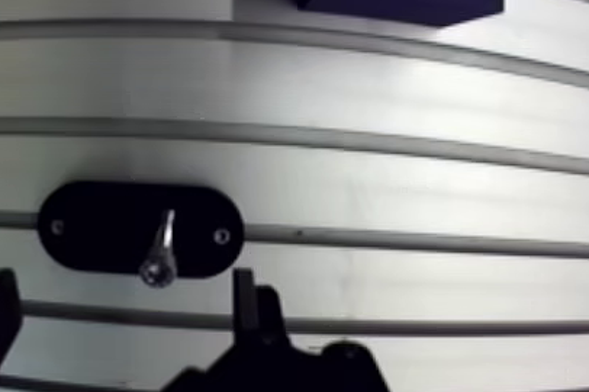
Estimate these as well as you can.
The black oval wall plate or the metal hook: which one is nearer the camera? The metal hook
